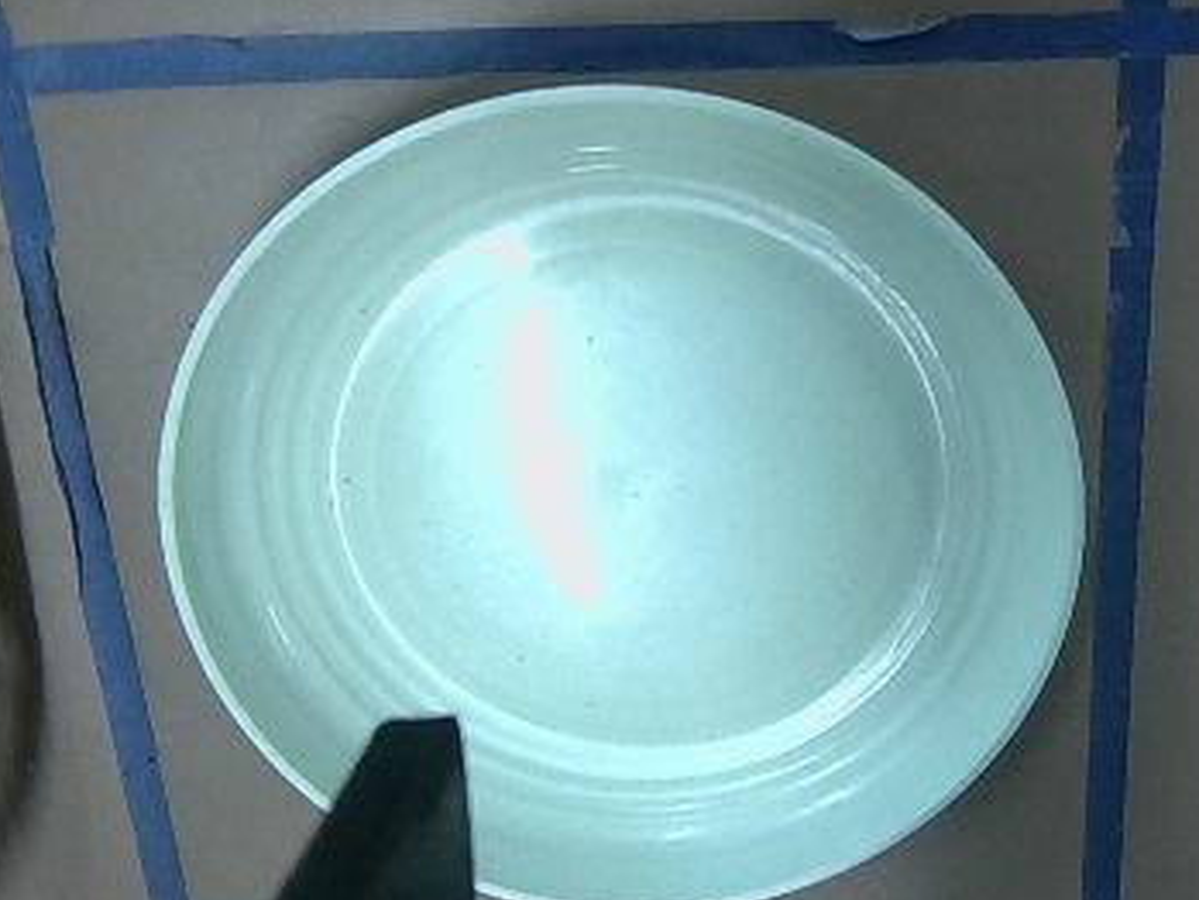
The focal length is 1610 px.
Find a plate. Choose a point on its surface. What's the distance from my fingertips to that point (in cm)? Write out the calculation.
Where the fingertips would meet: pixel (946, 749), depth ≈ 15.9 cm
Plate: pixel (616, 431), depth ≈ 35.7 cm
Ahead = object depth - fingertip depth = 35.7 - 15.9 = 19.8 cm
Right of the fingertips ≈ -5.9 cm
Down from the fingertips ≈ -2.3 cm
Straight-line distance = √(ahead² + right² + down²) = √(19.8² + (-5.9)² + (-2.3)²) = 20.8 cm
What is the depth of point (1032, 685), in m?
0.360
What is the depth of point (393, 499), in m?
0.360
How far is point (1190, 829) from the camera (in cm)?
40.6
